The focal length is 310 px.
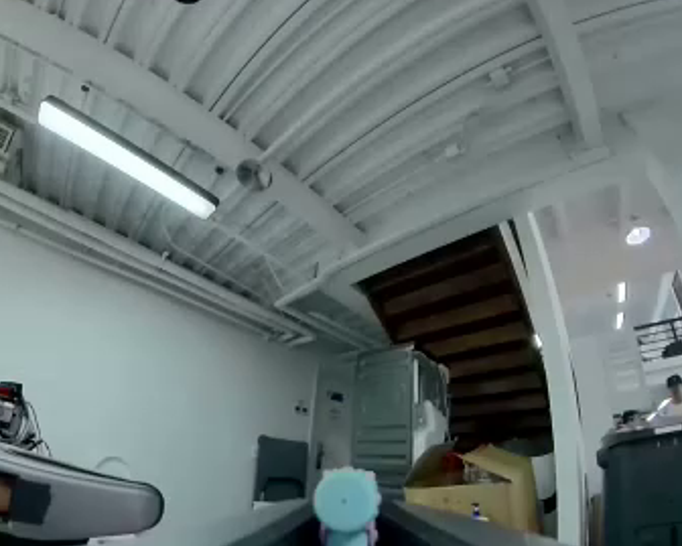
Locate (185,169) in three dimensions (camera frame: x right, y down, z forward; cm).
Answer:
(-104.9, -74.2, 203.0)

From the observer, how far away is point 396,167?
1955 millimetres

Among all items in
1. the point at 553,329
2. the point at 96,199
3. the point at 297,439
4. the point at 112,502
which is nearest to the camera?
the point at 112,502

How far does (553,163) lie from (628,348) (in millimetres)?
1610

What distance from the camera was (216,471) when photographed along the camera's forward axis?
89.62 inches

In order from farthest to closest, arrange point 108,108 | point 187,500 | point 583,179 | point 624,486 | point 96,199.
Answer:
point 96,199
point 187,500
point 108,108
point 583,179
point 624,486

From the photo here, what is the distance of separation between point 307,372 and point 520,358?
2420mm

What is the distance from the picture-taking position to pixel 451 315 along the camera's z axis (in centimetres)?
250.9

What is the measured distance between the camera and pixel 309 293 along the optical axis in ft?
8.885

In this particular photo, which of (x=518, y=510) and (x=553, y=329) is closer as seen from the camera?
(x=518, y=510)

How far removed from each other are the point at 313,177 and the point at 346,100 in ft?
1.849

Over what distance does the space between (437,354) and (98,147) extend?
9.500ft

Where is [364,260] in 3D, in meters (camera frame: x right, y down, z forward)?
(0.173, -0.094, 2.322)

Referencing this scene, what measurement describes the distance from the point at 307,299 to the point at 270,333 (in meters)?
0.684

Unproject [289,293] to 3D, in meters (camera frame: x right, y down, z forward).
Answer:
(-0.463, 0.173, 2.745)

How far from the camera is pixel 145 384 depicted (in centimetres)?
224.6

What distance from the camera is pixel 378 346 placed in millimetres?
3509

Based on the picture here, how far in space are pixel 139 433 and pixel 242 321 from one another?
1465mm

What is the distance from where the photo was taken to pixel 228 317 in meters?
2.990

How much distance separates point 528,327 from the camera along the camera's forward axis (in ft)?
7.167

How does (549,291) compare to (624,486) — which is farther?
(549,291)

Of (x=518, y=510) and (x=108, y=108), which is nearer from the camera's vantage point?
(x=518, y=510)

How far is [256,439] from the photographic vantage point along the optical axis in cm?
271.6
